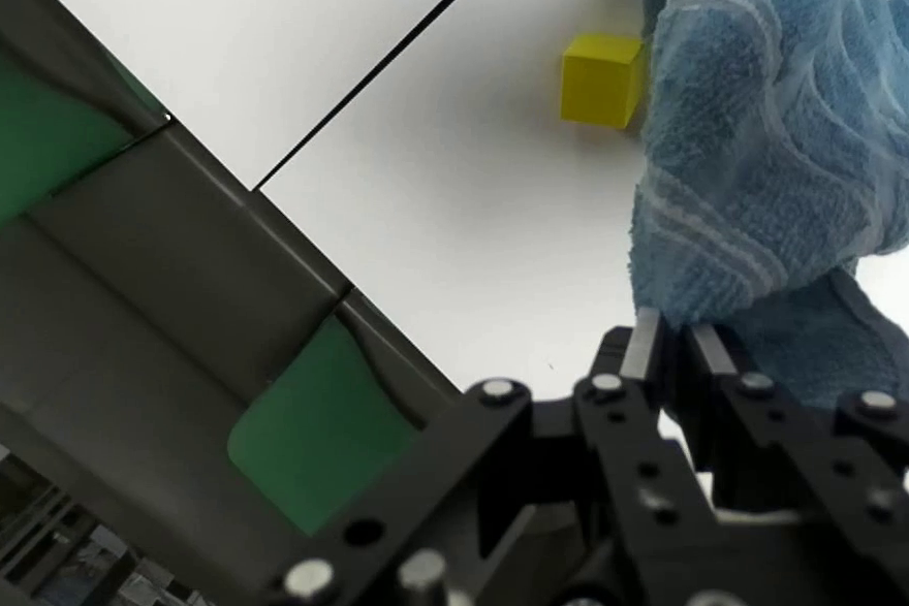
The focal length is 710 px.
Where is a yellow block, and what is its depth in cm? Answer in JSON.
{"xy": [601, 81], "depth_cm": 49.7}
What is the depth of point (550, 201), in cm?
61.6
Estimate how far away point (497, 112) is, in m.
0.581
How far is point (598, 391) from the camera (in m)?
0.125
